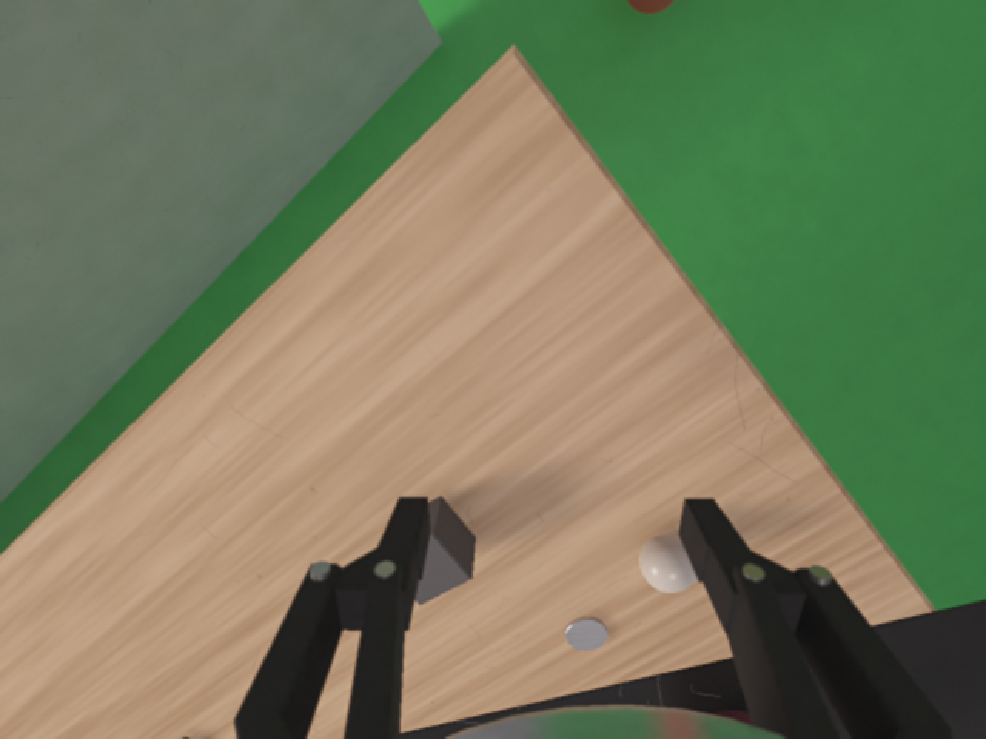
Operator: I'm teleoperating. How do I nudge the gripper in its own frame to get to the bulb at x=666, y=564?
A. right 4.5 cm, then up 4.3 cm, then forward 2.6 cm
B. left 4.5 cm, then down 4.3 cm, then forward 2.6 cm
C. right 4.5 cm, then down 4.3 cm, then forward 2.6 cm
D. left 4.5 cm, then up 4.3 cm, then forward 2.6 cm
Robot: C
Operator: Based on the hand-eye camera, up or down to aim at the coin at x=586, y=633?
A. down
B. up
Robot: A
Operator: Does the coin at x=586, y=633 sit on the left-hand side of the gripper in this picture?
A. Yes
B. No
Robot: B
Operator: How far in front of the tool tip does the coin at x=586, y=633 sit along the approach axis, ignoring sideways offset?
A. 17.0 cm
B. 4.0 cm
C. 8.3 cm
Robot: B
